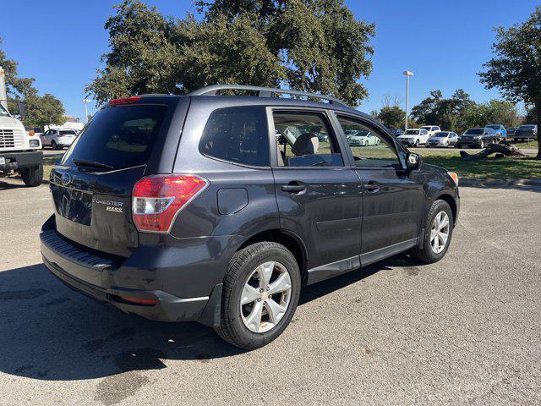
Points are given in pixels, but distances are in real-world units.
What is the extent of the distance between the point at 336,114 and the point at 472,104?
238ft

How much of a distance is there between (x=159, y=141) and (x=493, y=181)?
508 inches

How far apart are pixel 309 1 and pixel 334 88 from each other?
390cm

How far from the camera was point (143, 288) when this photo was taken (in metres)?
2.56

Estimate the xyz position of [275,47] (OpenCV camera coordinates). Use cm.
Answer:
(18, -599, 1614)

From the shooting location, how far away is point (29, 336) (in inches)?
128

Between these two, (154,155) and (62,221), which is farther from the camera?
(62,221)

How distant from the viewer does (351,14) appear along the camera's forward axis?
1848 centimetres

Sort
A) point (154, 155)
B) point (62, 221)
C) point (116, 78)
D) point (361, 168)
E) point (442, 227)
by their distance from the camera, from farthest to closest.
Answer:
1. point (116, 78)
2. point (442, 227)
3. point (361, 168)
4. point (62, 221)
5. point (154, 155)

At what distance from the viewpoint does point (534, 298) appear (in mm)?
4012

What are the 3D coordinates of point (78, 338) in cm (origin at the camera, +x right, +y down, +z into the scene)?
(-149, 105, 324)

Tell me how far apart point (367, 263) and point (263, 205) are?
1520 mm

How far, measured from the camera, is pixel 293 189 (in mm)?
3191

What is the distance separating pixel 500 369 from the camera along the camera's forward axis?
9.24 feet

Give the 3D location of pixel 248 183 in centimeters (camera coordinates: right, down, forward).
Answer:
(-16, -14, 291)

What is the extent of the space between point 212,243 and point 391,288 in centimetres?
238

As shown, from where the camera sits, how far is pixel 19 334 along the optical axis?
3285 mm

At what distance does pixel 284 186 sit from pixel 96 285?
147cm

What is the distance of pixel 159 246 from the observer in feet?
8.43

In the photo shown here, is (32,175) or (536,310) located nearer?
(536,310)

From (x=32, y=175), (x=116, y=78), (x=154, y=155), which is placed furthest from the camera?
(x=116, y=78)

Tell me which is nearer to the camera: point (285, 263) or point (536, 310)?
point (285, 263)

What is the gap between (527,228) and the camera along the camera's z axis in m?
6.86
